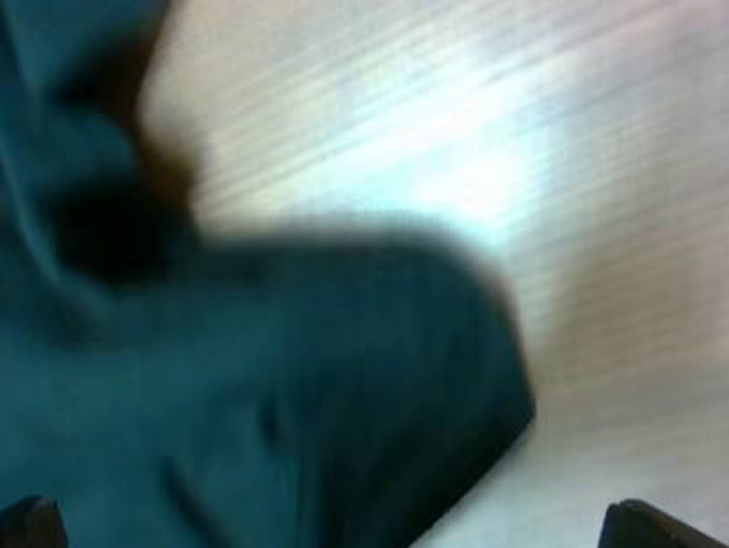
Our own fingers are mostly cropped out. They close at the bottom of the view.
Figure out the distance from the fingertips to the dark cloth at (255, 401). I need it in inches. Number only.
3.9
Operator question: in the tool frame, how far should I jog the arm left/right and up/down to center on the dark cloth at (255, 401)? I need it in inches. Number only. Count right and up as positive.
[-1.0, -1.3]
